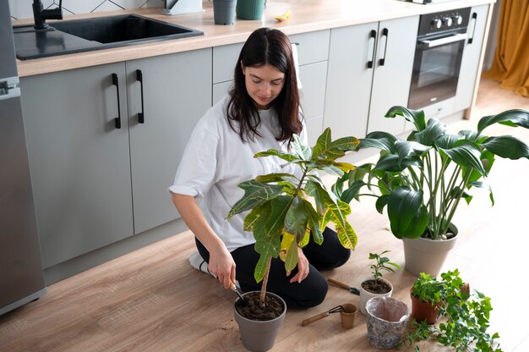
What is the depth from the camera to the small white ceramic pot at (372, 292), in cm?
220.9
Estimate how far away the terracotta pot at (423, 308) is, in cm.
218.8
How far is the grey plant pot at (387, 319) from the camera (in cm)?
207.4
